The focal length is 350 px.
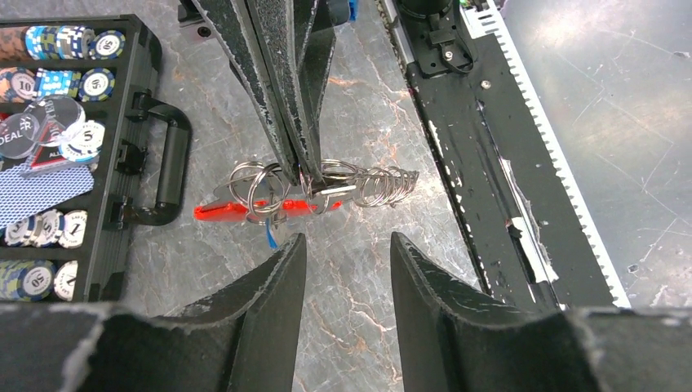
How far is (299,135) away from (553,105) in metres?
0.380

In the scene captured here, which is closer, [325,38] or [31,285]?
[325,38]

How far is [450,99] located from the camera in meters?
0.409

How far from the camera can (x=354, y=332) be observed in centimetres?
36.1

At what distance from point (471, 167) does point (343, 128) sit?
0.495 ft

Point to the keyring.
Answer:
(374, 188)

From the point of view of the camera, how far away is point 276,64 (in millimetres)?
117

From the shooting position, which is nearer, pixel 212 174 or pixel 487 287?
pixel 487 287

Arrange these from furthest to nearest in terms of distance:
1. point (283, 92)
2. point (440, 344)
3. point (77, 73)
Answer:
point (77, 73), point (283, 92), point (440, 344)

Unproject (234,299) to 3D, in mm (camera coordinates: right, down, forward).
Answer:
(-28, 24, 83)

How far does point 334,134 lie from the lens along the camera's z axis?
410 millimetres

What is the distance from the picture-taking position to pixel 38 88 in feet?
1.230

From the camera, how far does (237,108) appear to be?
42.4 cm

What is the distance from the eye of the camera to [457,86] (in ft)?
1.349

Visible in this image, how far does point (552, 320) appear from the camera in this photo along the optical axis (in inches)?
1.40

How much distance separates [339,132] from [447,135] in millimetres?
123

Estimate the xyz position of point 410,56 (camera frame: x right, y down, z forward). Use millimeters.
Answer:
(71, -169, 423)

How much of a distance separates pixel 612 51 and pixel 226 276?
1.676ft
